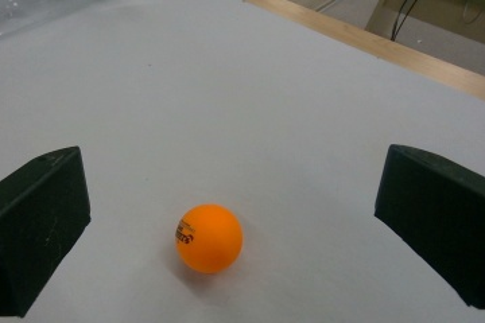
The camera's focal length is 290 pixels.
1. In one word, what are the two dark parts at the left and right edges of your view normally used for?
Gripping
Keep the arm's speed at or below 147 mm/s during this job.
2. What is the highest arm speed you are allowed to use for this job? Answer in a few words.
147 mm/s
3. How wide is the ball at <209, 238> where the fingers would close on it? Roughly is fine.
0.04 m wide.
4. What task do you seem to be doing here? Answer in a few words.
Picking up a ball
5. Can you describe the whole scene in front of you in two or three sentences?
A small orange ball with dark printing on it rests on a pale, mostly empty surface. Two dark jaws show at the left and right edges of the view. A strip of light wood runs along the far edge at the top right, with some dark cable beyond it.
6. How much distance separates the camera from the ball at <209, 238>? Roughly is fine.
About 0.16 m from the camera.
